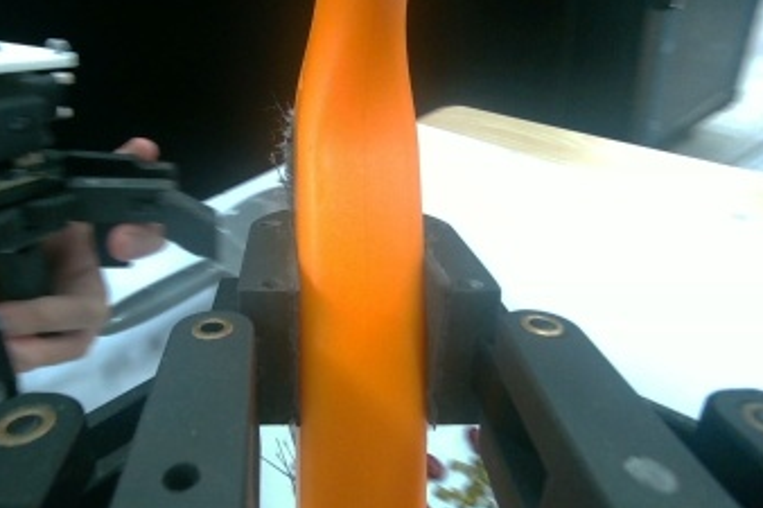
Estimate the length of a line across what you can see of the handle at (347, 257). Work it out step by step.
True size ≈ 2.2 cm
Edges: (297, 258), (423, 256)
Size in the image = sqrt((423 - 297)^2 + (258 - 256)^2) = 126 px
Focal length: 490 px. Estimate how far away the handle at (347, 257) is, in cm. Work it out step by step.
Distance from the camera = focal length * true size / size in the image = 490 * 2.2 / 126 = 8.6 cm
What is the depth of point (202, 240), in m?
0.226
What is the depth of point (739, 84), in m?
1.682
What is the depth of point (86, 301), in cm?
24.1
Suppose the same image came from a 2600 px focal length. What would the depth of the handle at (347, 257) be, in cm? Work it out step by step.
Distance from the camera = focal length * true size / size in the image = 2600 * 2.2 / 126 = 45.4 cm
